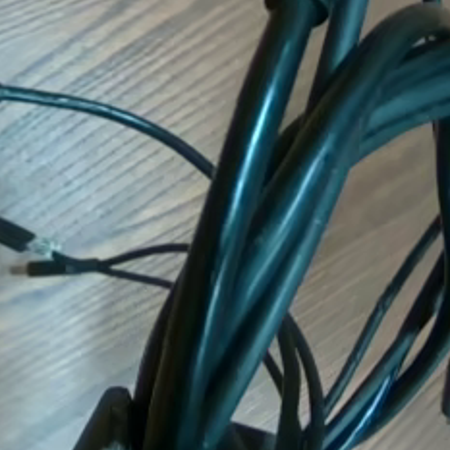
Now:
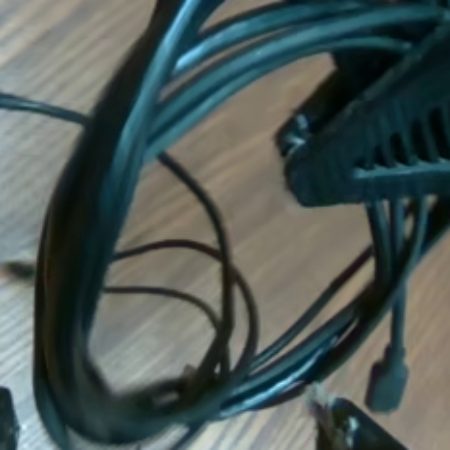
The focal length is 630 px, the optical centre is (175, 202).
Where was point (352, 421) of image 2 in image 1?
on the gripper
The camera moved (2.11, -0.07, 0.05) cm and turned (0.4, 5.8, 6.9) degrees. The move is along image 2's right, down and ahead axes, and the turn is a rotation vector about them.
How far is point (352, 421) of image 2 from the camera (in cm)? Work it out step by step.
In image 1: it moves with the camera, so can't triangulate
Depth ~ 8.1 cm
